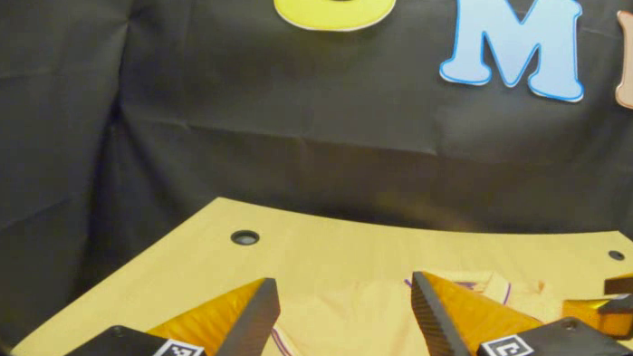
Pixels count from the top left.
Operator: Compute the depth of point [205, 125] in camera coordinates. Measure in millimetres. Tell me briefly.
Robot: The camera sees point [205, 125] at a depth of 720 millimeters.
Operator: What's the depth of point [305, 178] in this frame, in millimetres? Tell me briefly.
Robot: The estimated depth of point [305, 178] from the camera is 696 millimeters.
Operator: How far is point [144, 166] from where the picture was taken, in millimetres? Tell me briefly.
Robot: From where the picture was taken, point [144, 166] is about 826 millimeters away.
